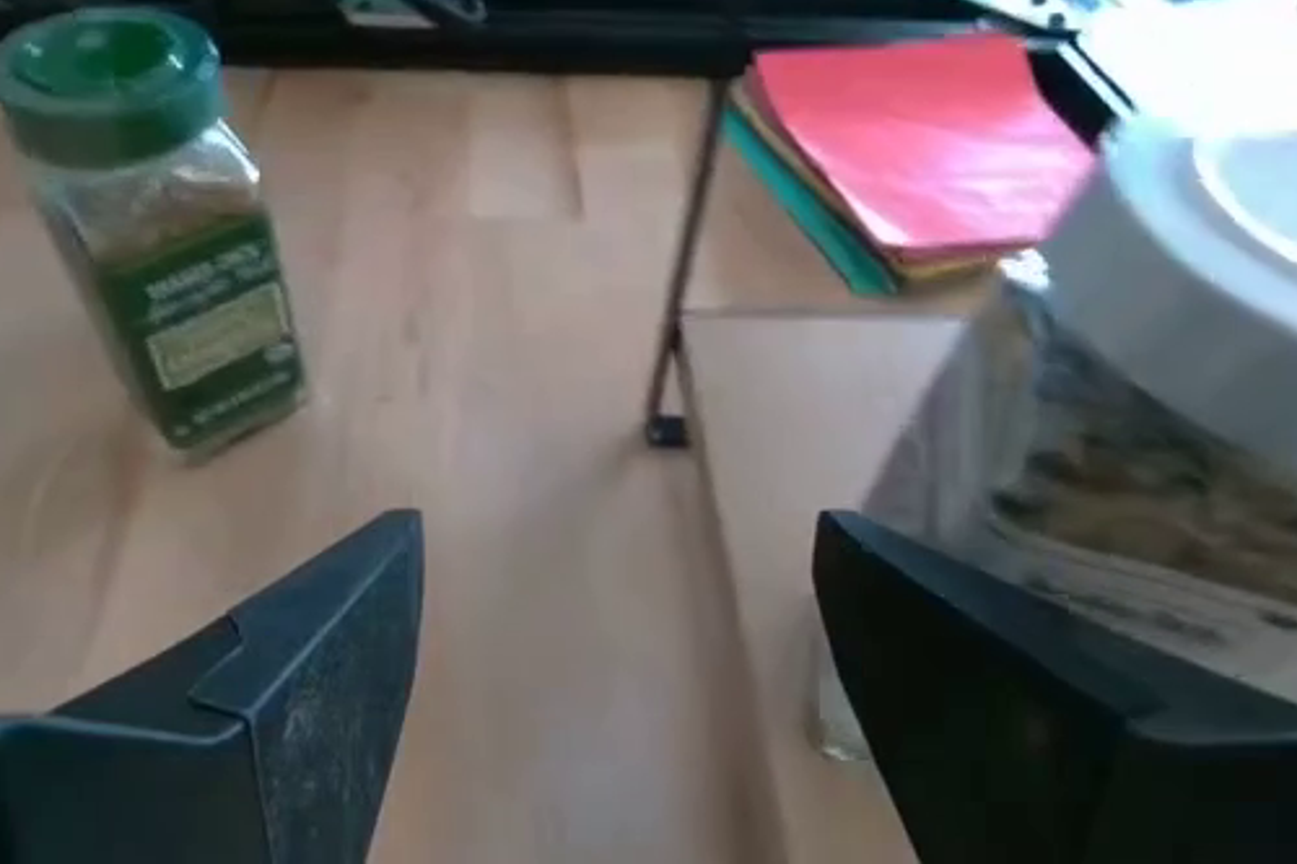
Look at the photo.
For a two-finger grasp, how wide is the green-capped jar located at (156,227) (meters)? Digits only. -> 0.044
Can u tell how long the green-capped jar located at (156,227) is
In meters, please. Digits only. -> 0.109
